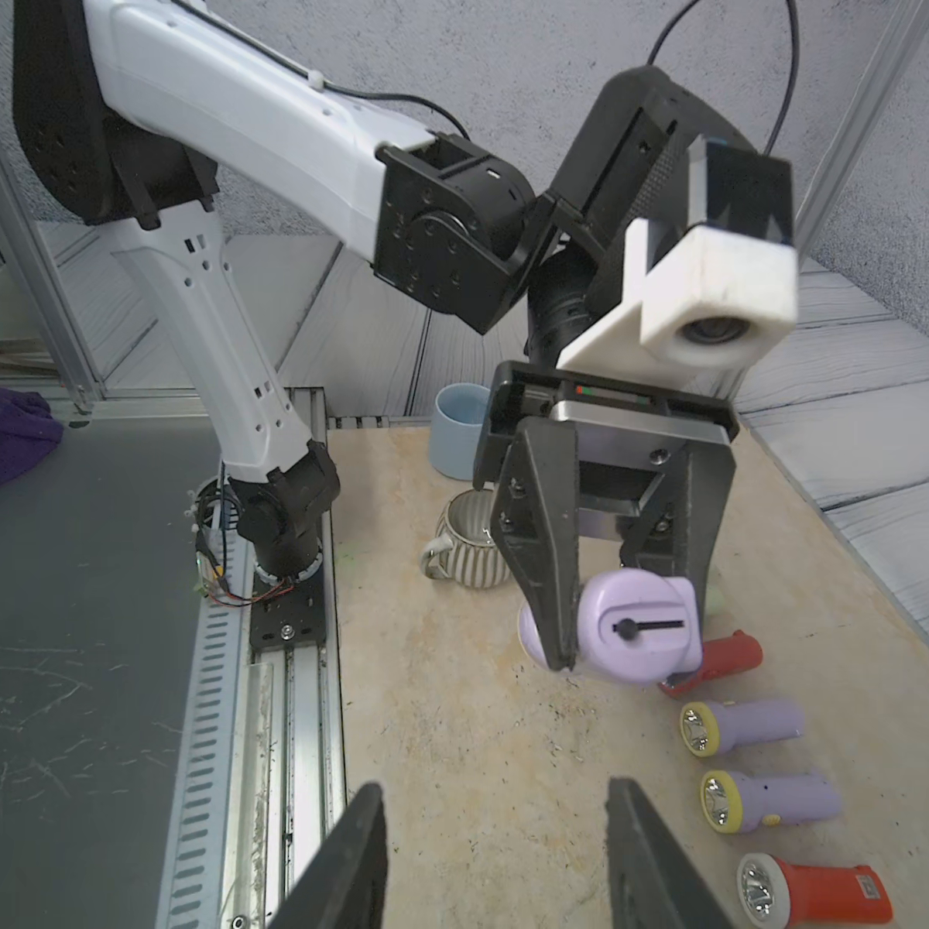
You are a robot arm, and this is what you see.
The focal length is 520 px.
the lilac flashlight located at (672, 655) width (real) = 4 cm
